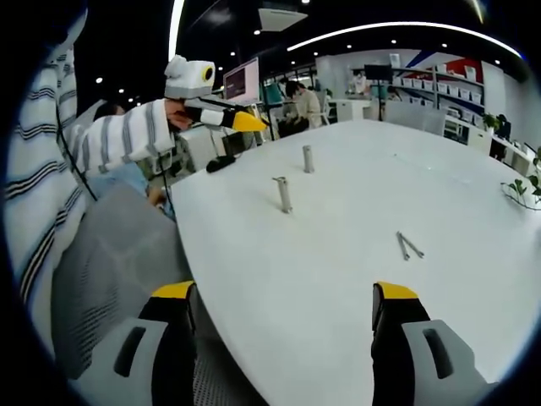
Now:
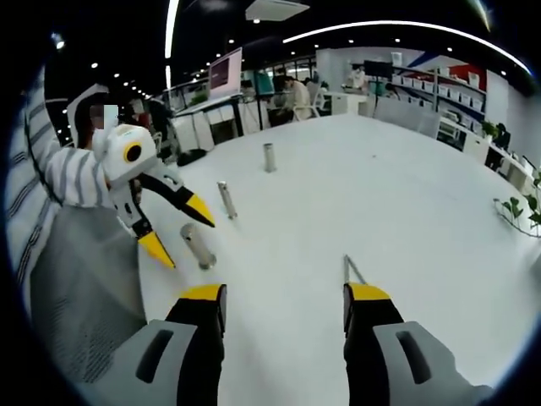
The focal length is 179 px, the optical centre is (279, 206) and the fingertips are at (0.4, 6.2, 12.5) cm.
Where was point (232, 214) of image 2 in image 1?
[287, 208]
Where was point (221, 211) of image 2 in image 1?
[274, 206]
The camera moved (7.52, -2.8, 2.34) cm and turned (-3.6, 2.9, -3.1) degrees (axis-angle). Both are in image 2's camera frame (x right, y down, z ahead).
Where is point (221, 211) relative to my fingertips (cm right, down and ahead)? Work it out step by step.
Match in image 1: (274, 206)
Lens distortion: small
With the camera's turn undone = (274, 206) rotated by (3.6, -2.9, 3.1) degrees = (265, 194)
Shift in x = 265 − 221 = 44 px
Pixels from centre = 265 − 279 = -14 px
Depth = (focal length × move right − pixels from centre × move ahead) / shift = (179 × 7.52 − (-14) × 2.34) / 44 = (1346.08 − (-32.76)) / 44 = 1378.84 / 44 = 31.3 cm
Right of the camera ≈ -10.5 cm
Down from the camera ≈ 0.8 cm
From the fingertips = (right, down, depth) − fingertips = (-10.5, 0.8, 31.3) − (0.4, 6.2, 12.5) = (-10.9, -5.4, 18.8) cm
Between the fingers? no
